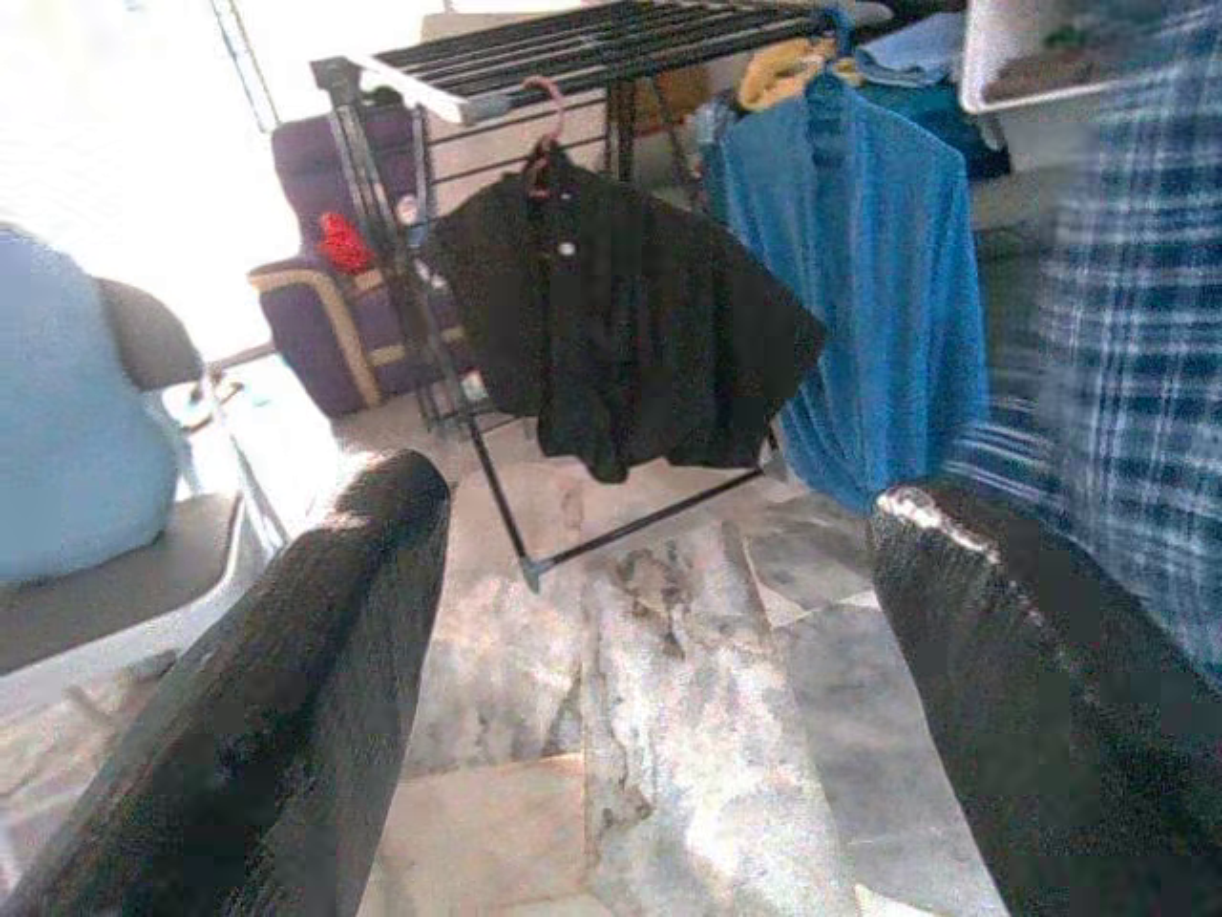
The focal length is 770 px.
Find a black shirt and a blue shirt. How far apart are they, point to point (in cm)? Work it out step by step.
Black shirt: pixel (611, 335), depth ≈ 86.6 cm
Blue shirt: pixel (860, 287), depth ≈ 95.1 cm
Gap in the image plane ≈ 31.4 cm
Depth gap = 95.1 - 86.6 = 8.5 cm
Straight-line distance = sqrt(gap in the image plane^2 + depth gap^2) = sqrt(31.4^2 + 8.5^2) = 32.5 cm
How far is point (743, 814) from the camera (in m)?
0.934
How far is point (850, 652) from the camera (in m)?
1.112
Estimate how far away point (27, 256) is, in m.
0.938
